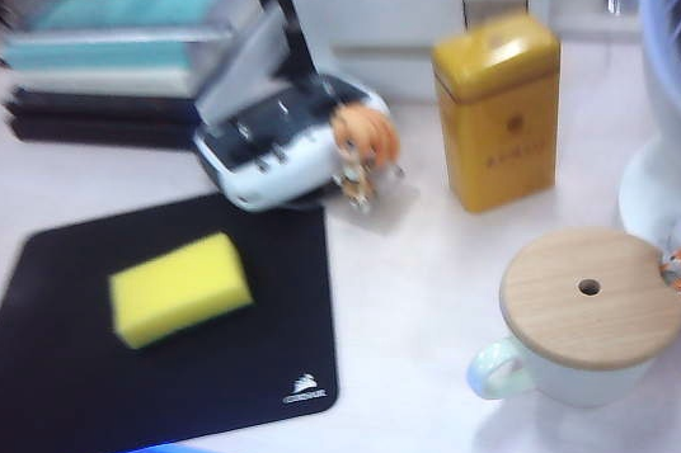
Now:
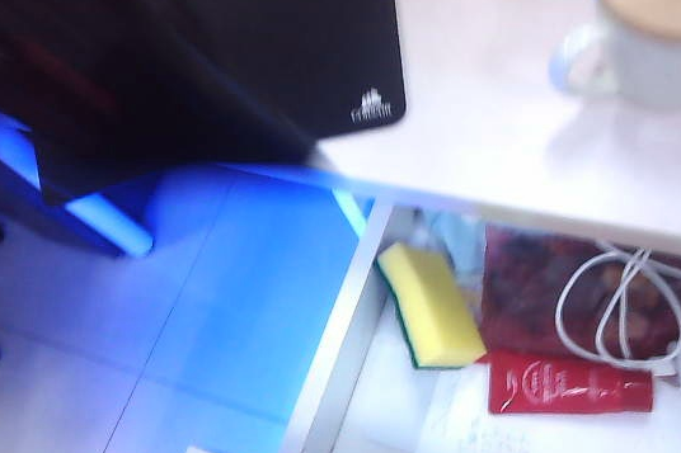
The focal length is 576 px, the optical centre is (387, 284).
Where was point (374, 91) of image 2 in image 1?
[308, 378]
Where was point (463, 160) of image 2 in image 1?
[392, 452]
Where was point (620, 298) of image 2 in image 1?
out of view
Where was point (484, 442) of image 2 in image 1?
out of view
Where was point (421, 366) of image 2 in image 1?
out of view
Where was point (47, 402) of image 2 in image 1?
out of view
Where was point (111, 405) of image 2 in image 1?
out of view
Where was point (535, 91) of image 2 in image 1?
[460, 380]
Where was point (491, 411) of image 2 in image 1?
out of view
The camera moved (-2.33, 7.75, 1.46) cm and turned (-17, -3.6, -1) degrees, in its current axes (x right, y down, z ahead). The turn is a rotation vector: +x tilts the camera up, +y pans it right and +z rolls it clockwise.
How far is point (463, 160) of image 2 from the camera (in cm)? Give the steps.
Match in image 1: (392, 452)
Lens distortion: small
With the camera's turn undone = (392, 452) rotated by (17, 3.6, 1) degrees = (426, 277)
Shift in y = 277 - 160 = 117 px
Pixels from centre = 277 - 284 = -7 px
Depth = (focal length * move down - pixels from centre * move ahead) / shift = (576 * 7.75 - (-7) * 1.46) / 117 = (4464 - (-10.22)) / 117 = 4474.22 / 117 = 38.2 cm
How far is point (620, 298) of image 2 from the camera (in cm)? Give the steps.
Match in image 1: out of view, so can't triangulate
Depth by eye ≈ 45.4 cm
